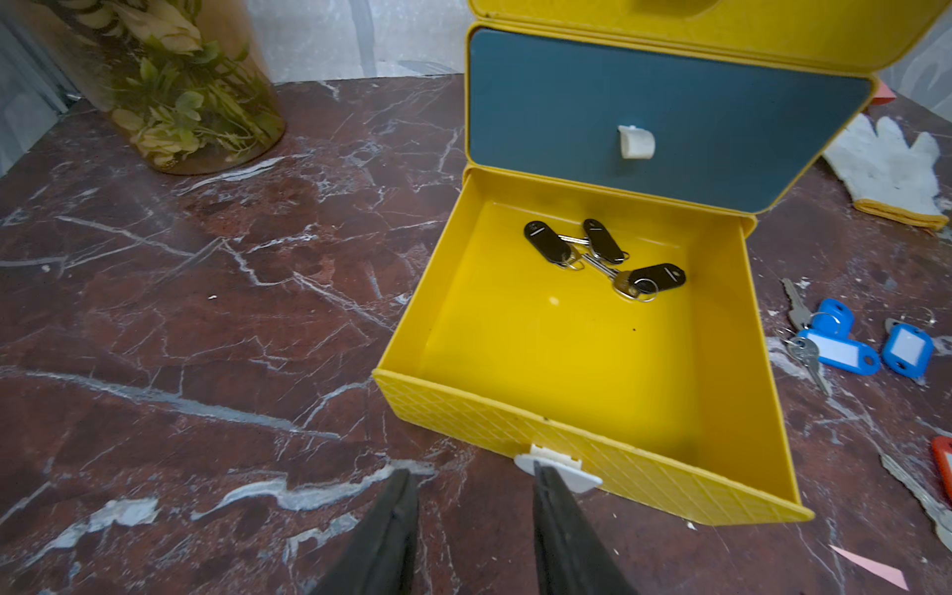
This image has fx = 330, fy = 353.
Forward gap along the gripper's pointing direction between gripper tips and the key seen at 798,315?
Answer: 0.161 meters
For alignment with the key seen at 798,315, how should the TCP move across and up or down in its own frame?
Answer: Right 0.251 meters, then down 0.040 meters
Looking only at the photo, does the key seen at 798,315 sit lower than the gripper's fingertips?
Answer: No
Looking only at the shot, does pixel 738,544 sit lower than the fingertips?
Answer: Yes
